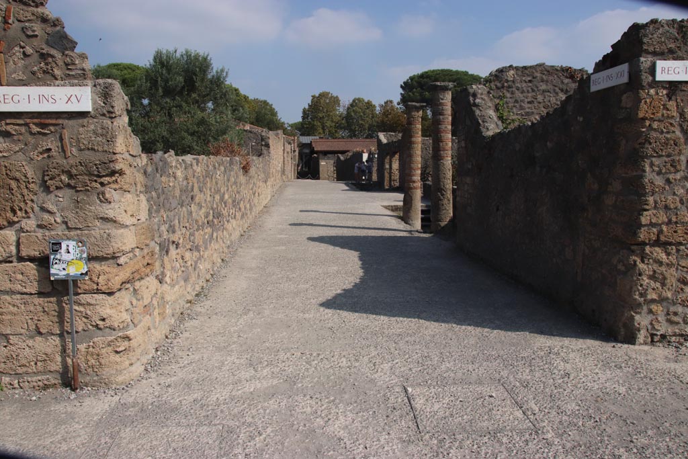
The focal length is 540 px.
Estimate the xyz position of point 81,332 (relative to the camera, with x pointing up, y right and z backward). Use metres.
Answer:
(-0.71, -1.80, -3.74)

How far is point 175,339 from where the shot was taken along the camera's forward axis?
477 cm

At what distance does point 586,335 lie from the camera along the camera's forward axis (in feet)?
15.7

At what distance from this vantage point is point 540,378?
3.91 m

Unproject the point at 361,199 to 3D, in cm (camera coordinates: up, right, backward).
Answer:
(109, 64, -1972)

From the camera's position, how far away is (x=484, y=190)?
8250 mm

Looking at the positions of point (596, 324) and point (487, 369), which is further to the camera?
point (596, 324)

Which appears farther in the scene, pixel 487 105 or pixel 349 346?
pixel 487 105

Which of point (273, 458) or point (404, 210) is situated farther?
point (404, 210)

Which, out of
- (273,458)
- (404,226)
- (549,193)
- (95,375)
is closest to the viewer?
(273,458)

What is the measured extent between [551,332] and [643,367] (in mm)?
927

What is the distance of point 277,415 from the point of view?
3.41 m

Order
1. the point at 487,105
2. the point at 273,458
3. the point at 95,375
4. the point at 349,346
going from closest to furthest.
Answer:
1. the point at 273,458
2. the point at 95,375
3. the point at 349,346
4. the point at 487,105

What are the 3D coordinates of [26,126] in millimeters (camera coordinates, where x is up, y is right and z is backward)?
(697, -2140, -3672)

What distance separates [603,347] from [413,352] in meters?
1.57

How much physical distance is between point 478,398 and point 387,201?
15.7m

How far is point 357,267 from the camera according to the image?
794cm

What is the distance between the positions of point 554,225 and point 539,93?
3938 millimetres

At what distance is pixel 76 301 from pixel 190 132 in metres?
18.1

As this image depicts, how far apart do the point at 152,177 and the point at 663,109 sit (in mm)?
4289

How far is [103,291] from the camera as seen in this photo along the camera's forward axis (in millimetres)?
3742

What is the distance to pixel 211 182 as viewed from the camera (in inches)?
301

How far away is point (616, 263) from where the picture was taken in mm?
4645
